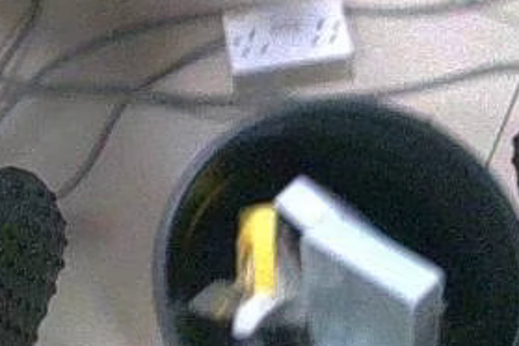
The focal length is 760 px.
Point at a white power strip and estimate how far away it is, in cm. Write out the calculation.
Position in the image: (281, 45)
Edge pixels: (227, 53), (350, 36)
Size in pixels = √((350 - 227)² + (53 - 36)²) = 124 px
Actual size ≈ 13.0 cm
Distance = focal length × actual size / size in pixels = 760 × 13.0 / 124 = 79.7 cm
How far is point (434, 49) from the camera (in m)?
0.83
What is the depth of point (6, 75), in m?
0.84
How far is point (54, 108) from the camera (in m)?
0.82
